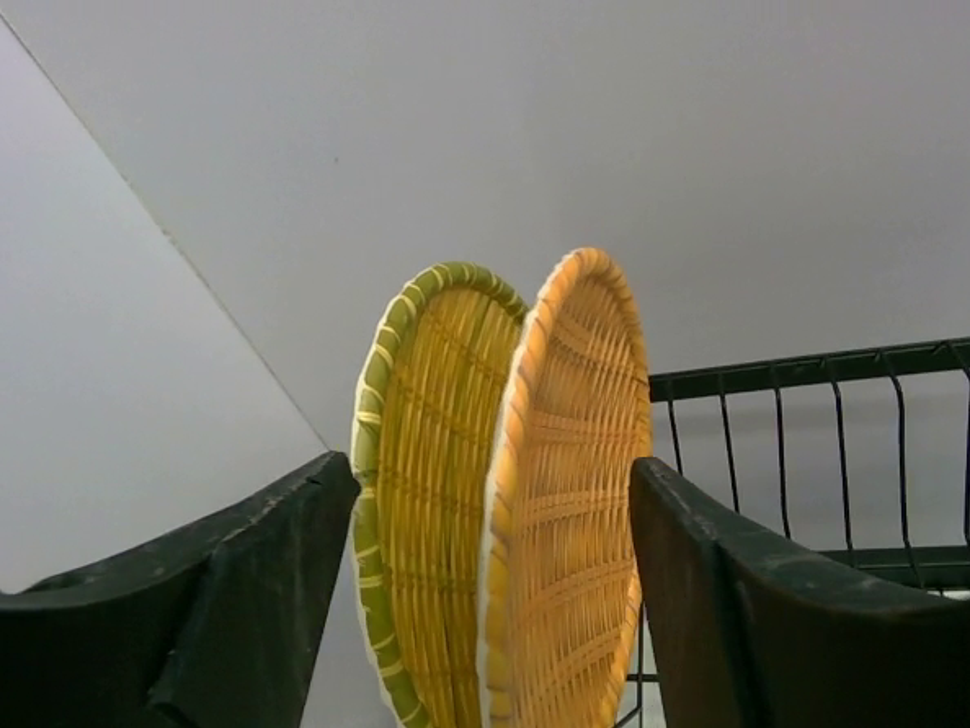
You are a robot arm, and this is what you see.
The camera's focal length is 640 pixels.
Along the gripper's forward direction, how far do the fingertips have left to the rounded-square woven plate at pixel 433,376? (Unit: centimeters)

5.5

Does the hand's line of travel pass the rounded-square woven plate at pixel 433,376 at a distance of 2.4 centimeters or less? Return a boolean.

false

